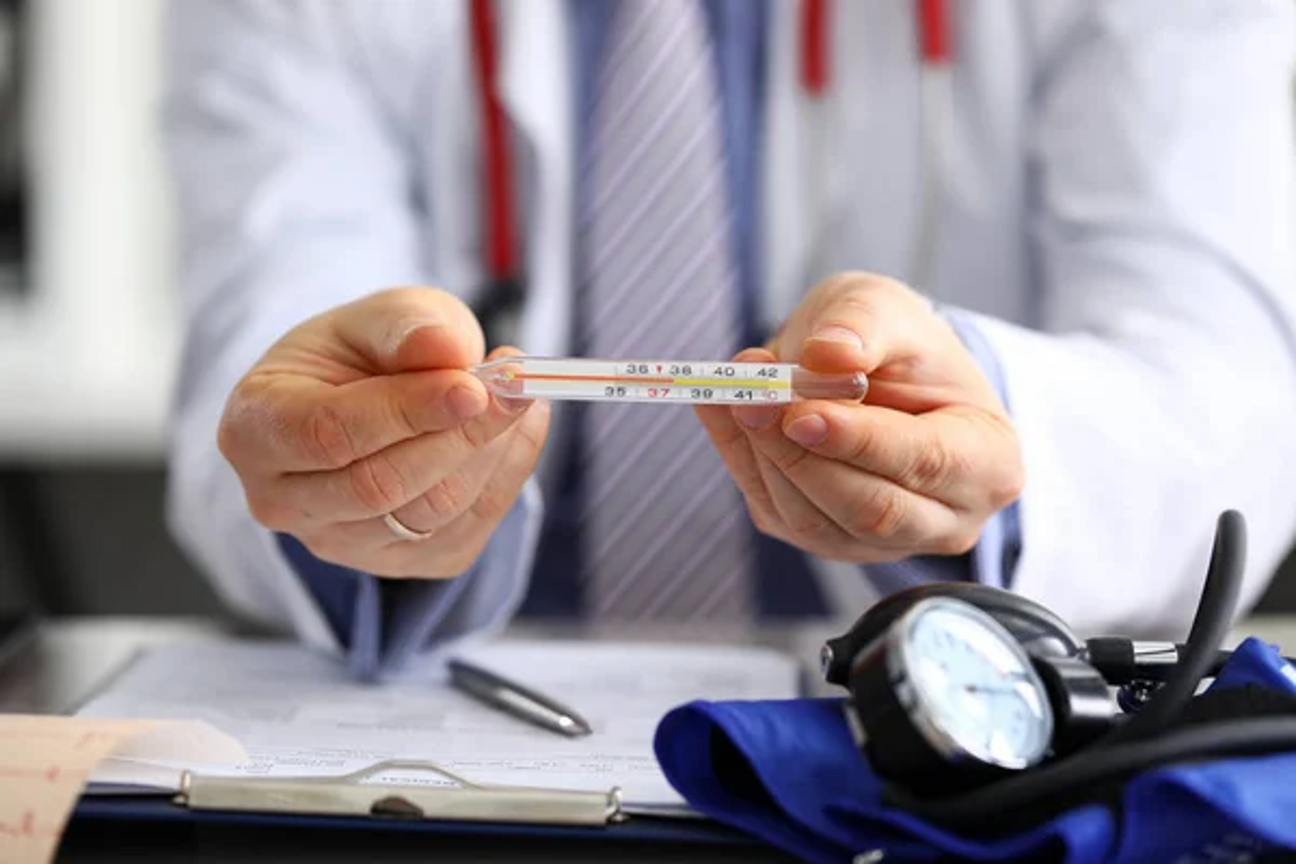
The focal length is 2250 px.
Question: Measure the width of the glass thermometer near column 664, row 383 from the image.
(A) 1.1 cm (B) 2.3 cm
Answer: (A)

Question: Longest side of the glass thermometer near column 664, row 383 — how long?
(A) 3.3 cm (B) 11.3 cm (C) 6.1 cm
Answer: (B)

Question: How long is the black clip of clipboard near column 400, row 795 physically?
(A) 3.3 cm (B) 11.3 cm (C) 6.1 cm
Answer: (B)

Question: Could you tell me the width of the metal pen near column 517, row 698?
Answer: 1.0 cm

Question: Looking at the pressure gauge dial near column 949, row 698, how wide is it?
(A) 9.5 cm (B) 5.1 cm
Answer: (B)

